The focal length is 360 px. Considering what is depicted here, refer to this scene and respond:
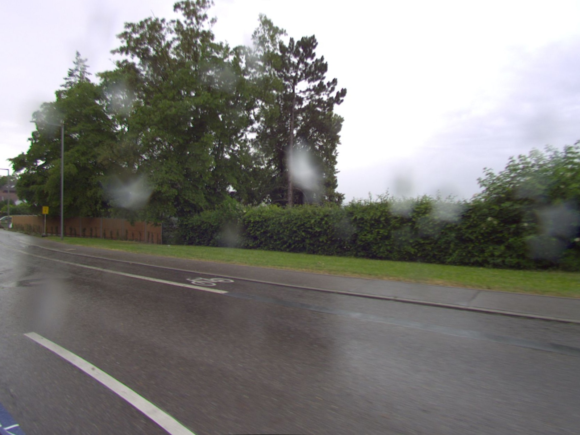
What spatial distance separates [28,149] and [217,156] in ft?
80.4

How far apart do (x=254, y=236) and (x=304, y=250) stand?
304 cm

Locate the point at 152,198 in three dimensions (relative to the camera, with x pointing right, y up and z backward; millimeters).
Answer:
(-8808, 1179, -22625)

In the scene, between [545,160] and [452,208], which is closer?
[545,160]

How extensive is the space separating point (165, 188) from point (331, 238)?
33.3 feet

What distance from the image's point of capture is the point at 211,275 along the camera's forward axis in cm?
1070

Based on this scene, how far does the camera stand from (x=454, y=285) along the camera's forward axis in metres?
8.18

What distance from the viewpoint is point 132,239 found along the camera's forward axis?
30624 mm

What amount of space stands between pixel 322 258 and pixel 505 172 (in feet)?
25.0

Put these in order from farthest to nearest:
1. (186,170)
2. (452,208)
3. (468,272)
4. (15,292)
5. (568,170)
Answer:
1. (186,170)
2. (452,208)
3. (568,170)
4. (468,272)
5. (15,292)

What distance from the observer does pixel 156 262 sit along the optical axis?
47.5 feet

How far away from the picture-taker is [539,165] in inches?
466

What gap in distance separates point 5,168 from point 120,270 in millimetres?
31348

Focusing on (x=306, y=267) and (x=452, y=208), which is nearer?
(x=306, y=267)

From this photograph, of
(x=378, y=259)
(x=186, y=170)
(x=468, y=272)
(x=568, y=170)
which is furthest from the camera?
(x=186, y=170)

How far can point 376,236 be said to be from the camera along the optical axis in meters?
14.6

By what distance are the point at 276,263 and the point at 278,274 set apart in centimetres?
281

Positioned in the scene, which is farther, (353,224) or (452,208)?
(353,224)

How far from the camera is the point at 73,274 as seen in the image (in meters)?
11.4

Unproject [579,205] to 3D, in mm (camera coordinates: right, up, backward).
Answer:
(8033, 332, -10577)

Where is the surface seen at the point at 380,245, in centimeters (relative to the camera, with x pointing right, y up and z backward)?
(354, -109, -1447)

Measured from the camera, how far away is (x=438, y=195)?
13512mm

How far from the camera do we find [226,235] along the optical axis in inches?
773
